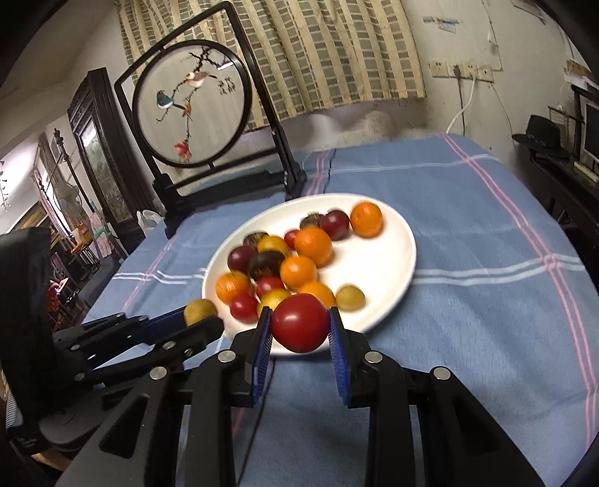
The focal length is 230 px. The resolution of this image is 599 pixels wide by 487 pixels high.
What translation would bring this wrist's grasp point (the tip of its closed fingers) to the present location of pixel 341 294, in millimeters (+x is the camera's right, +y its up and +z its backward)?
(36, 0, -77)

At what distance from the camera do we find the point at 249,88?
0.34 m

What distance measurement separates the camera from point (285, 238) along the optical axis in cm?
30.0

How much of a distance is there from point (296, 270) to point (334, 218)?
0.301 feet

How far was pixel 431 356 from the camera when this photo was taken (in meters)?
0.16

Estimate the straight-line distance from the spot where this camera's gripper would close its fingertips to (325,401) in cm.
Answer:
9.0

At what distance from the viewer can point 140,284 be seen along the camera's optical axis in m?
0.39

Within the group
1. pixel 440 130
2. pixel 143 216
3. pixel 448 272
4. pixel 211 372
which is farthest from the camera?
pixel 143 216

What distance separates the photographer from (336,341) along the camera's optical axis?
0.308 feet

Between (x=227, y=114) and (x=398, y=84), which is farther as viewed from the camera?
(x=398, y=84)

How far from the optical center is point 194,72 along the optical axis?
1.032 ft

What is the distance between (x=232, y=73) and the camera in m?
0.32

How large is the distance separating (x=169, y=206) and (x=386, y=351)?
1.930ft

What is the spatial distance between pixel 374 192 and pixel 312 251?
0.20 m

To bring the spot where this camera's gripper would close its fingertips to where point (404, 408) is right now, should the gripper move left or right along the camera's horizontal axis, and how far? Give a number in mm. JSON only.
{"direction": "right", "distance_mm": 29}

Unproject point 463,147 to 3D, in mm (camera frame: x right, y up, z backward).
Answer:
(389, 256, -406)

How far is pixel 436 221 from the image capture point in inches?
10.98

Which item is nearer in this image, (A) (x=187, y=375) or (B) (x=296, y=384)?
(A) (x=187, y=375)

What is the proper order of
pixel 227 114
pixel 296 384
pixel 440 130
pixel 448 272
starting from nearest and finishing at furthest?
pixel 296 384
pixel 448 272
pixel 227 114
pixel 440 130

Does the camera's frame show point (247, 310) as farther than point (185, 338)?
Yes

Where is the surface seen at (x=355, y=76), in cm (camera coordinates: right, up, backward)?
(22.8, 75.0, -74.0)

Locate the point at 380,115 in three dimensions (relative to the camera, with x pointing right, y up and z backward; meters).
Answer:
(0.367, 0.639, -0.874)

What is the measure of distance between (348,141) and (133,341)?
3.690ft

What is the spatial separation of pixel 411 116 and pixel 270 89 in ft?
2.09

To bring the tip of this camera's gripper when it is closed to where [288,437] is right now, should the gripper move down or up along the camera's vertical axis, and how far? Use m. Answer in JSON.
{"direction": "down", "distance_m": 0.110}

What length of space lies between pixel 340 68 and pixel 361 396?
1.04 m

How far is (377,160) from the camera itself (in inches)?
18.93
